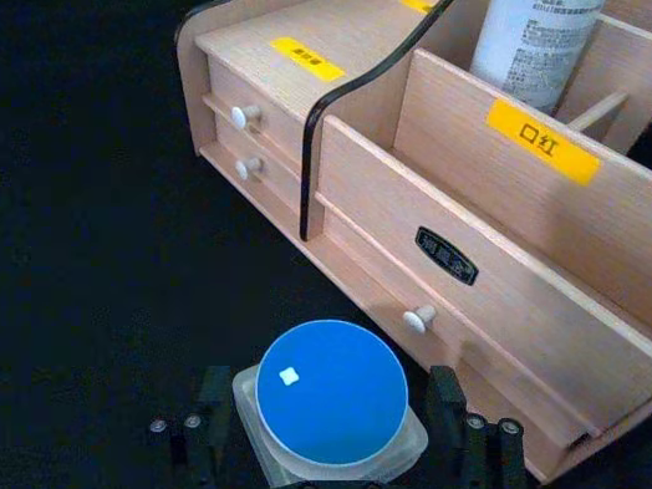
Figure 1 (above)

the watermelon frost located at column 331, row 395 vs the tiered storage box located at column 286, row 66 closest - the watermelon frost
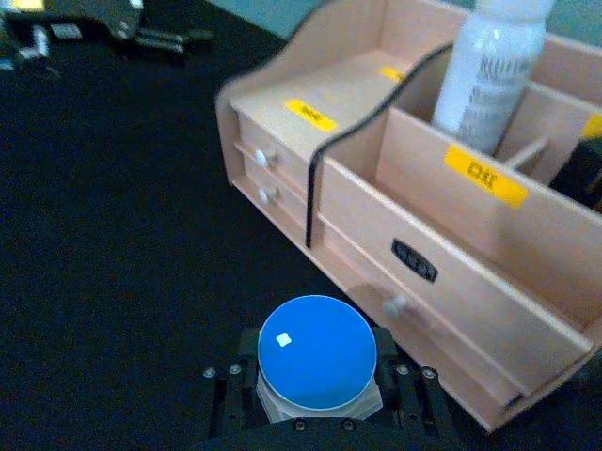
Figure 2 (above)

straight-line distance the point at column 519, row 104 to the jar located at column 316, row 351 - 20.2 centimeters
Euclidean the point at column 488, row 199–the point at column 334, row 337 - 12.8 centimeters
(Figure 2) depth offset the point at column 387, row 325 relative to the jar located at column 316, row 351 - 9.4 centimeters
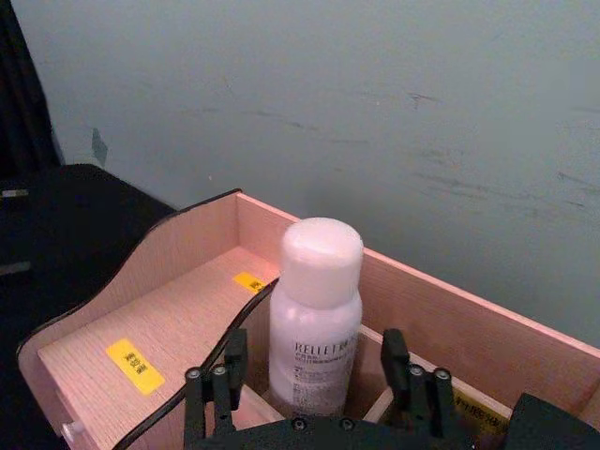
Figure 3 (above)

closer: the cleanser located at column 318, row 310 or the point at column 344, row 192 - the cleanser located at column 318, row 310
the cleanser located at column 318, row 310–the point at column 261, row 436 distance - 6.6 centimeters
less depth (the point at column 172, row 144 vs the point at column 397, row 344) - the point at column 397, row 344
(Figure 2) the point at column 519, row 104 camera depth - 23.2 centimeters
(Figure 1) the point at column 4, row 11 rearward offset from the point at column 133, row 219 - 15.6 centimeters
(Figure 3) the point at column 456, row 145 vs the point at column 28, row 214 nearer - the point at column 456, row 145
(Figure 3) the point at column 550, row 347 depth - 18.5 centimeters
